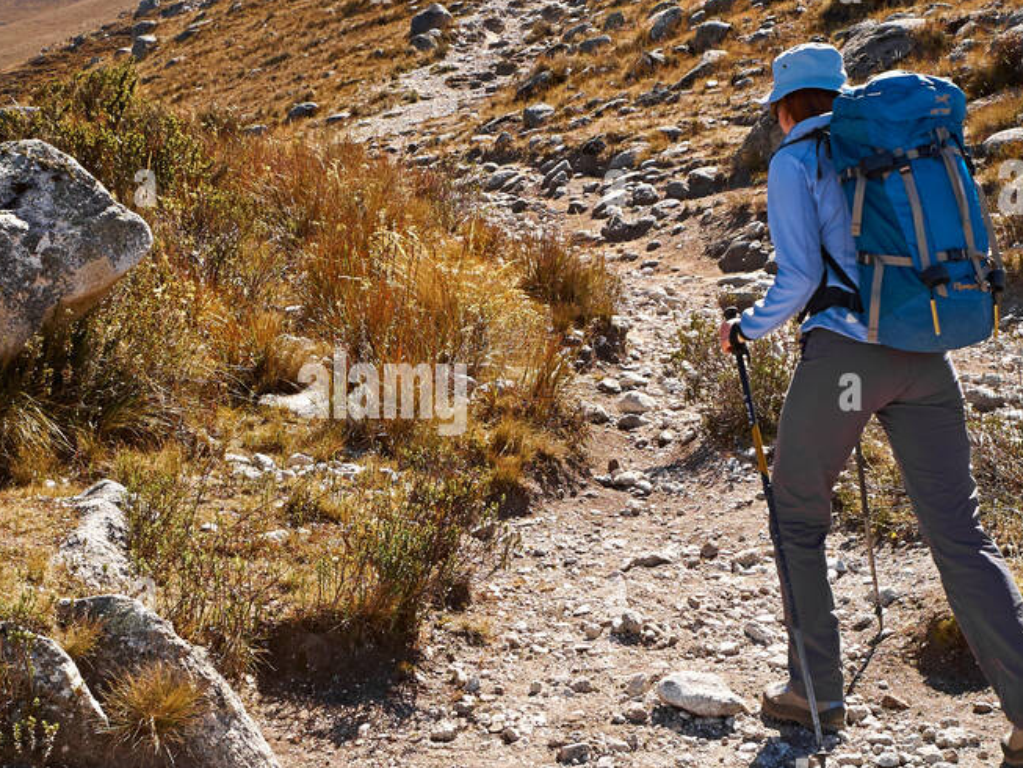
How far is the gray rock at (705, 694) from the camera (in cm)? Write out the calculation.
Opposite edges: (655, 689), (744, 701)
True span ≈ 36.0 cm
Span in pixels = √((744 − 655)² + (701 − 689)²) = 90 px
Focal length ≈ 1140 px
Distance from the camera = focal length × true span / span in pixels = 1140 × 36.0 / 90 = 456.0 cm
